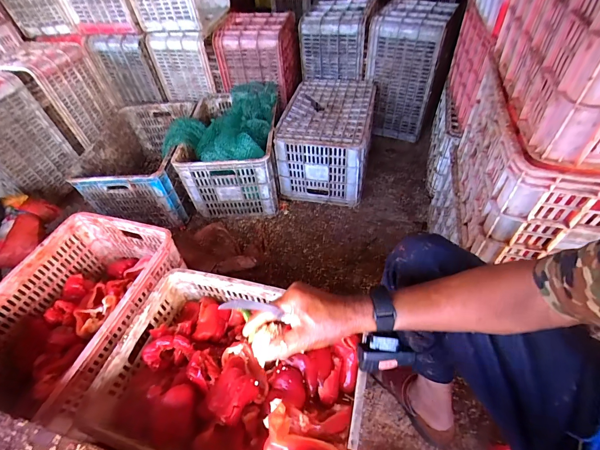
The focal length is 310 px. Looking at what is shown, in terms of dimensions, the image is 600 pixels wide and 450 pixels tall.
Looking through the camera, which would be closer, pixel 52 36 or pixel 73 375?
pixel 73 375

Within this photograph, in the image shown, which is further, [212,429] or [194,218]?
[194,218]

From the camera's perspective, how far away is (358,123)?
3.964ft

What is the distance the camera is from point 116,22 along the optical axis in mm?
1338

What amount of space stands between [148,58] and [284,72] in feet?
2.101

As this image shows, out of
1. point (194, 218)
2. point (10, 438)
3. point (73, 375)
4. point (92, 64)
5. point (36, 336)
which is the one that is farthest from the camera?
point (92, 64)

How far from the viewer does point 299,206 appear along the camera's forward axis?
126.9 centimetres

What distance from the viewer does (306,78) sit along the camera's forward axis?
1.462m

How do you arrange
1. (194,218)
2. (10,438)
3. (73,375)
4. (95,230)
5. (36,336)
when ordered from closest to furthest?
1. (10,438)
2. (73,375)
3. (36,336)
4. (95,230)
5. (194,218)

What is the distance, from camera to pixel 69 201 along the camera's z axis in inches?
55.32

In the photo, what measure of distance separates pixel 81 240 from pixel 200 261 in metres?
0.366

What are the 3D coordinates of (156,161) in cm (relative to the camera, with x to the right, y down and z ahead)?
(-73.6, -32.6, 156.9)

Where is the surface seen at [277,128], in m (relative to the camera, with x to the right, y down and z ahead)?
(-0.086, -0.362, 1.154)

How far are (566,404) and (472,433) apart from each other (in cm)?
45.8

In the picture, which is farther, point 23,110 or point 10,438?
point 23,110

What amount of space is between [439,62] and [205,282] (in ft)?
4.102

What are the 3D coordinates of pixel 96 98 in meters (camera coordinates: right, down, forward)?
(-1.014, -0.629, 1.526)

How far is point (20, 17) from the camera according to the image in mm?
1419

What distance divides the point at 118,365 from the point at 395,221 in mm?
967

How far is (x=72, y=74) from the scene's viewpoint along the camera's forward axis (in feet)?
4.588

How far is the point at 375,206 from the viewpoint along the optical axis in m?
1.233

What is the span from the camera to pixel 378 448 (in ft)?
2.335

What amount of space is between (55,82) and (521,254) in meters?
1.798
